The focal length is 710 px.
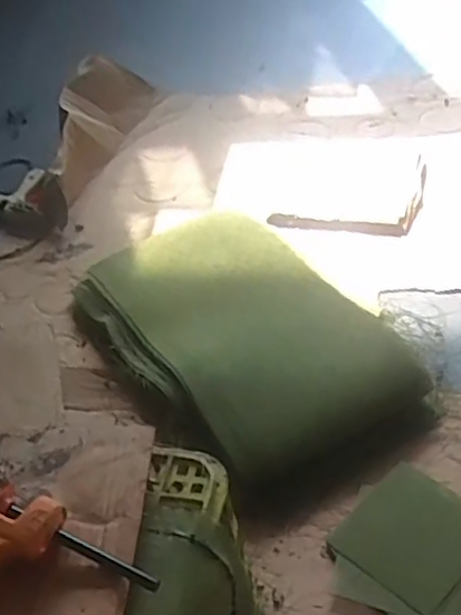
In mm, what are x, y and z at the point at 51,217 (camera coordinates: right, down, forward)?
(-359, -171, 1522)

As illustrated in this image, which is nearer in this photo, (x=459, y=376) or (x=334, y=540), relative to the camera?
(x=334, y=540)

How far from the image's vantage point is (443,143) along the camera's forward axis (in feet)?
5.155

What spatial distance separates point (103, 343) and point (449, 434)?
575 mm

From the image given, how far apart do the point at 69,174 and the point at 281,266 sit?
57.2cm

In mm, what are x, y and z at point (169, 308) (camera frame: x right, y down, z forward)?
(-97, 8, 1168)

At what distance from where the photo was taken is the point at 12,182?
1.749m

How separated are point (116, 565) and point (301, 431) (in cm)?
50.7

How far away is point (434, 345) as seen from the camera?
114.3 centimetres

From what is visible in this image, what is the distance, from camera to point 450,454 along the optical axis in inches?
39.99

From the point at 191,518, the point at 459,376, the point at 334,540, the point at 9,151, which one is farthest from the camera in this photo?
the point at 9,151

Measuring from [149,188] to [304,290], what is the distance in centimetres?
59.0

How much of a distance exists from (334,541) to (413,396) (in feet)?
0.895

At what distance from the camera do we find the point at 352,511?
0.943m

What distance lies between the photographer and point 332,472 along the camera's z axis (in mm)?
1013

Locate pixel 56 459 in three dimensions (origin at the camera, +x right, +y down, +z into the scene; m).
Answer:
(-0.163, 0.144, 0.661)

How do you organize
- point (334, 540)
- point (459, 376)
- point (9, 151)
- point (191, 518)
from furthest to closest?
point (9, 151)
point (459, 376)
point (334, 540)
point (191, 518)

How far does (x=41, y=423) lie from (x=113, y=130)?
0.827 meters

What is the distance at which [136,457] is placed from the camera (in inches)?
25.75

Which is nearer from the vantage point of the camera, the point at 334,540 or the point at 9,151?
the point at 334,540

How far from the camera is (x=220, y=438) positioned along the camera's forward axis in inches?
39.36

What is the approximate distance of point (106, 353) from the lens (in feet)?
3.890
